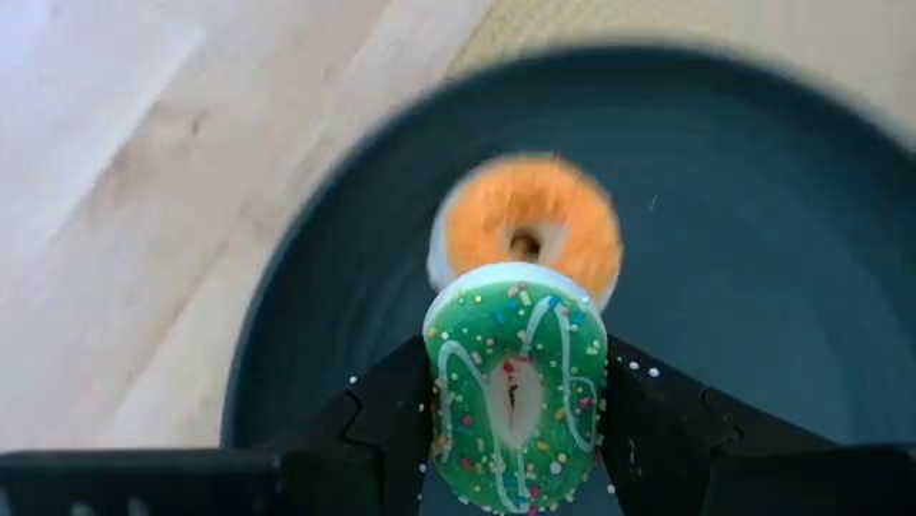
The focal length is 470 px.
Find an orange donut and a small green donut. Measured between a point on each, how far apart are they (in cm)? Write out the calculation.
Orange donut: at (525, 212), depth ≈ 11.9 cm
Small green donut: at (513, 327), depth ≈ 8.6 cm
Gap across the image ≈ 2.6 cm
Depth gap = 11.9 - 8.6 = 3.3 cm
Straight-line distance = √(gap across the image² + depth gap²) = √(2.6² + 3.3²) = 4.2 cm
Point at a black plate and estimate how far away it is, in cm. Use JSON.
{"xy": [762, 184], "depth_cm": 12.8}
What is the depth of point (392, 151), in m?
0.12
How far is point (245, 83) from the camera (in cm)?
14.7
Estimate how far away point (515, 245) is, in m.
0.12
